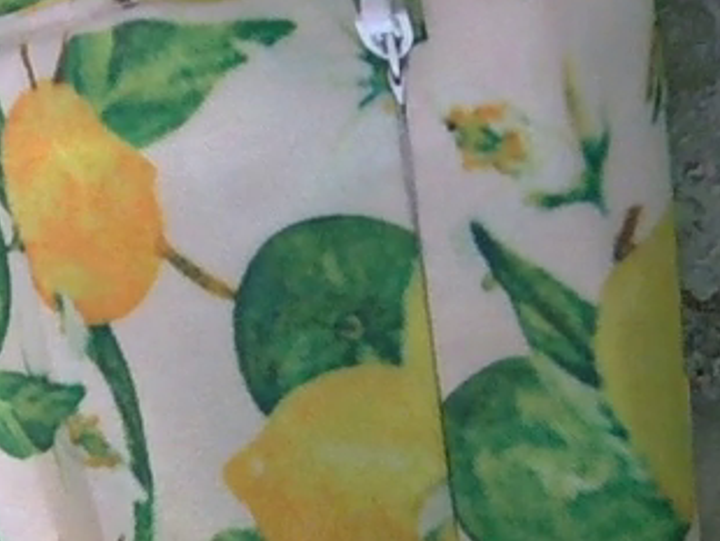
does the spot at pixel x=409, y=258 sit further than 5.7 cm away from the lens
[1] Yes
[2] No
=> [1]
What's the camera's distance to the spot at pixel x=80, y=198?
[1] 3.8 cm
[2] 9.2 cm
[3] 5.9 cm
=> [2]
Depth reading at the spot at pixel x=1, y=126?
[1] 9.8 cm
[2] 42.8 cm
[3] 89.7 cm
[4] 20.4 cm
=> [1]
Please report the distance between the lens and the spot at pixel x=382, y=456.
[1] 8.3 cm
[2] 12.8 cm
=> [1]
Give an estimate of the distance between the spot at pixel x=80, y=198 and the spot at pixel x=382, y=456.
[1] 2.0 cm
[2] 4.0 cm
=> [2]
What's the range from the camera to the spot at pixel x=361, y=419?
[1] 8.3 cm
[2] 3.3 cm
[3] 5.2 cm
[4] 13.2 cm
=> [1]
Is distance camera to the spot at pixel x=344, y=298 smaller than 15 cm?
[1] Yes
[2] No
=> [1]
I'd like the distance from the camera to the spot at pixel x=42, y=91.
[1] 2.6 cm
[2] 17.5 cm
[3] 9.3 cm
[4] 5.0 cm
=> [3]
